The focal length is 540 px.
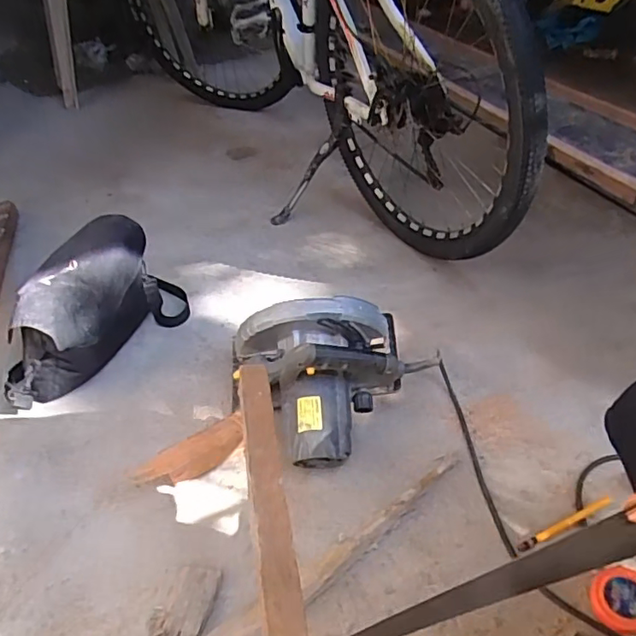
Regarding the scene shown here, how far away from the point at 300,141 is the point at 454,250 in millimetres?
842

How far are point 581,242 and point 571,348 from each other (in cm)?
39.0

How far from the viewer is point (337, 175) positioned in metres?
1.551

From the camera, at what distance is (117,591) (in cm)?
68.0

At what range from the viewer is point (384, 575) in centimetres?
67.9

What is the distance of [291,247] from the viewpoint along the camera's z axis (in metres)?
1.264

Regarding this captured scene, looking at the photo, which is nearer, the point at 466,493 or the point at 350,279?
the point at 466,493

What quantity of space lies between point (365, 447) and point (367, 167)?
0.751 meters

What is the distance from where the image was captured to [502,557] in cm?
68.9

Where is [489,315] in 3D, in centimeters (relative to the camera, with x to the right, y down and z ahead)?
(34.1, -0.4, 108.2)

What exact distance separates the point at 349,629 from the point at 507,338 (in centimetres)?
60.3

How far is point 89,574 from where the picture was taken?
27.34 inches

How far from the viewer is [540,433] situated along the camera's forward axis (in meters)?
0.846

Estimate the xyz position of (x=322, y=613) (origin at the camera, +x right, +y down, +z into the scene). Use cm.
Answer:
(0.6, 35.0, 64.4)

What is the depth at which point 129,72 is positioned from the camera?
2.437 m

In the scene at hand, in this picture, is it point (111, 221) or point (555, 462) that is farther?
point (111, 221)

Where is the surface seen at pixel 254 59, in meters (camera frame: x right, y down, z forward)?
(-0.267, -1.086, 2.281)

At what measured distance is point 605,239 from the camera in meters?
1.265

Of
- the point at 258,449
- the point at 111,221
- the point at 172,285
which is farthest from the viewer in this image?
the point at 172,285

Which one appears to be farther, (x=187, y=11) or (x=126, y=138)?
(x=187, y=11)

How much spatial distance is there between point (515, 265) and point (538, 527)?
2.088 ft

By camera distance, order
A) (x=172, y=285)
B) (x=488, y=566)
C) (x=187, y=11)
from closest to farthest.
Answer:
1. (x=488, y=566)
2. (x=172, y=285)
3. (x=187, y=11)

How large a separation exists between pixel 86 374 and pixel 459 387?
2.068 feet
